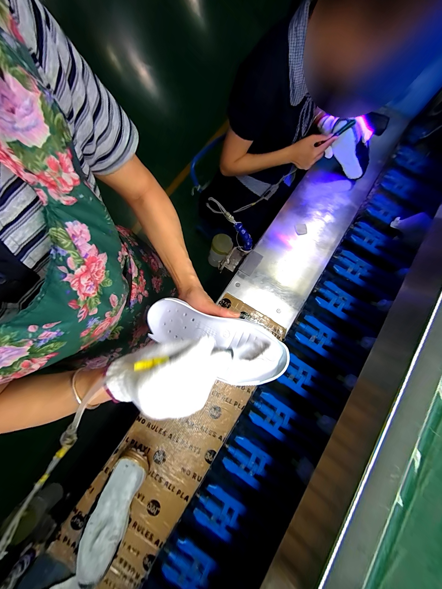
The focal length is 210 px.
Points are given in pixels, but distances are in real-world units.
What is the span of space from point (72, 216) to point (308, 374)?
69.4 centimetres

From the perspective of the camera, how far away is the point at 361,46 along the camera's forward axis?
1.606 feet

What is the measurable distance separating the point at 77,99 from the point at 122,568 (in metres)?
0.91

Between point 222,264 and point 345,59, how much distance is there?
61.7cm

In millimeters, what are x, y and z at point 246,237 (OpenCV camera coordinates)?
(79, -174, 632)

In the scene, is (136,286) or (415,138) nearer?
(136,286)

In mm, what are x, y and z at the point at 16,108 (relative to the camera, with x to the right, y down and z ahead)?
(-131, -119, 133)

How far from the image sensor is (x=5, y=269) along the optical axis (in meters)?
0.18

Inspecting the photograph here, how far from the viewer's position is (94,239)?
0.734 feet

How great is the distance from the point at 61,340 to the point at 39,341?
2.3 centimetres

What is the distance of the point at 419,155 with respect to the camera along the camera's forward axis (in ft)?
2.79

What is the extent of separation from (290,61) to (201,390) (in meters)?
0.77

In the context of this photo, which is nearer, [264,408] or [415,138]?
[264,408]

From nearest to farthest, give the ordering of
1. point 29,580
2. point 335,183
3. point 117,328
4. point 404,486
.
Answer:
point 404,486 < point 117,328 < point 29,580 < point 335,183

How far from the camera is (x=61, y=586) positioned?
48.9 centimetres

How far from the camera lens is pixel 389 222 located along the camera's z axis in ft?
2.58

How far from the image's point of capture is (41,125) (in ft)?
0.47

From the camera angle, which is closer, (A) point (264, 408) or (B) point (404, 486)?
(B) point (404, 486)

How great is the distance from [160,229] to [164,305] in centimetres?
14.1

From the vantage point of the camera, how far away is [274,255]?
0.70 m

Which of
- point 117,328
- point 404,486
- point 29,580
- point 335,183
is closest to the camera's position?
point 404,486

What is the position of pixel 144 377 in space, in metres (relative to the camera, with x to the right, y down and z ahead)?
(-0.081, 0.088, 0.220)

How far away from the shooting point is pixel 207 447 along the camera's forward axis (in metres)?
0.56
